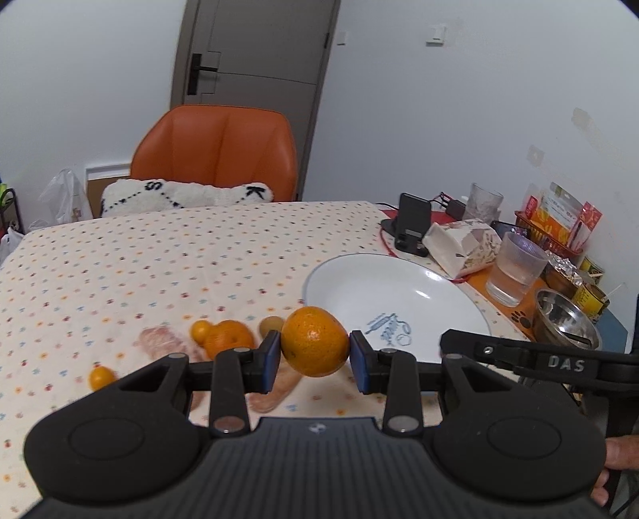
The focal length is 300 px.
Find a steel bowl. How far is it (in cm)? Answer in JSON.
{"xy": [564, 319], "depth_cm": 36.0}
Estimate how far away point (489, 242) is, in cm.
43.3
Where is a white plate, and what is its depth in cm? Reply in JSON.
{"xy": [402, 305], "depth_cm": 34.5}
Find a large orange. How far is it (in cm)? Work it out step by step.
Position in the image: (314, 337)
Opposite edges: (288, 317), (339, 368)
Size in the image = sqrt((339 - 288)^2 + (368 - 317)^2) = 72 px
Physical size ≈ 3.5 cm
Distance from the camera = focal length * physical size / size in the image = 300 * 3.5 / 72 = 14.6 cm
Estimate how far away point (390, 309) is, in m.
0.337
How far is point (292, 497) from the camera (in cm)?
3.9
